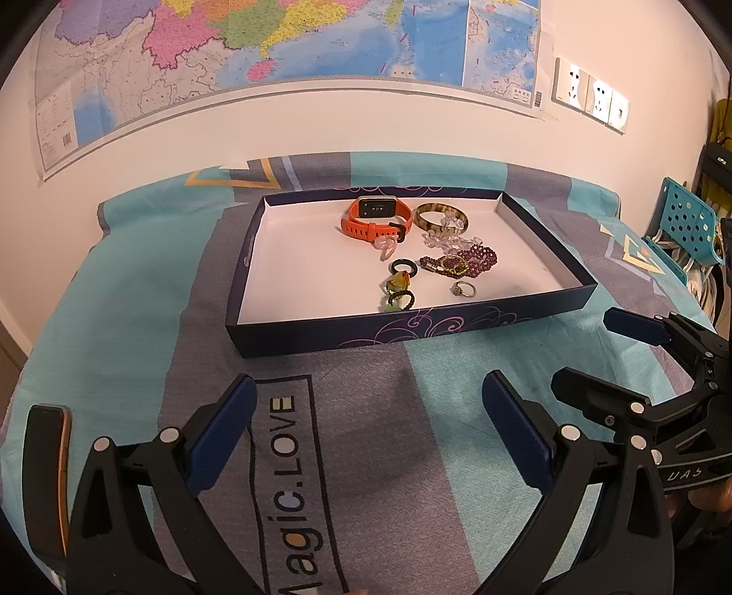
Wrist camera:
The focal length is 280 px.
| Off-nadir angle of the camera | 45 degrees |
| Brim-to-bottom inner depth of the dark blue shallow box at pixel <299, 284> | 2.9 cm |
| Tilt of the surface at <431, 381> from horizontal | 0 degrees |
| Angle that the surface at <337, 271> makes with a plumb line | 90 degrees |
